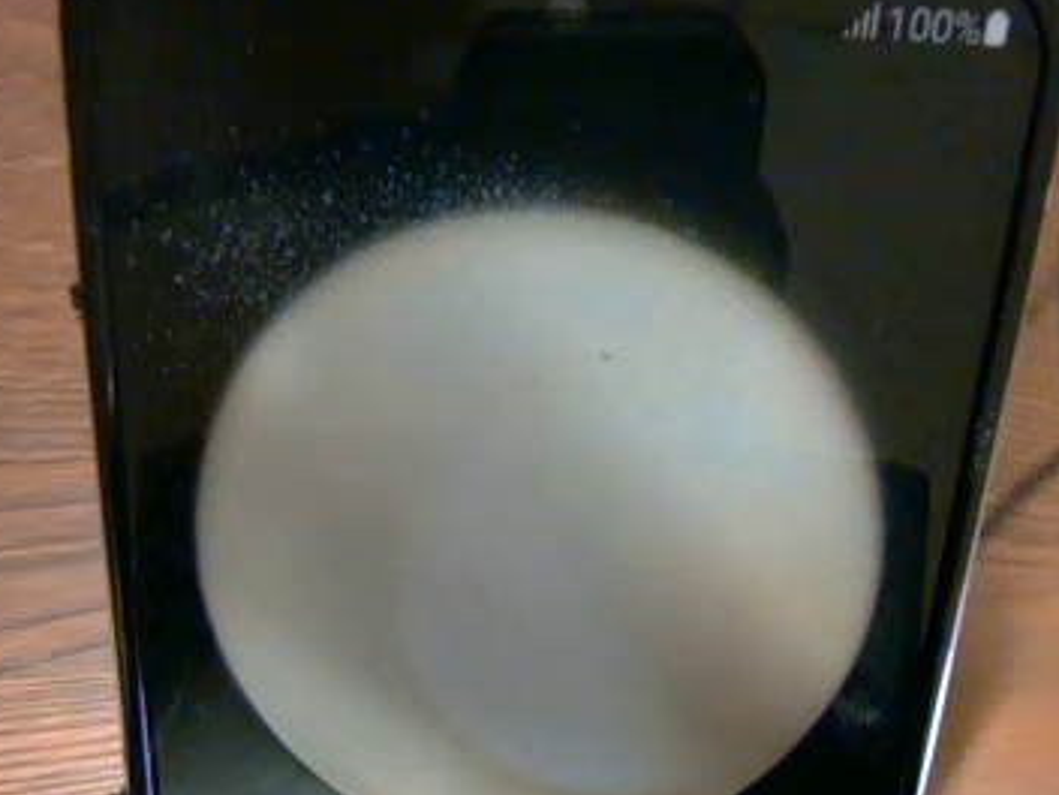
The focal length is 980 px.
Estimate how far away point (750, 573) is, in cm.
8.3
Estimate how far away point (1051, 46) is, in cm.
7.2
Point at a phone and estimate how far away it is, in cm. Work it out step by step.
Location: (534, 525)
Edges: (106, 523), (976, 523)
Apparent span = 976 - 106 = 870 px
Physical span: about 7.4 cm
Distance = focal length * physical span / apparent span = 980 * 7.4 / 870 = 8.3 cm
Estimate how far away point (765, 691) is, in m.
0.086
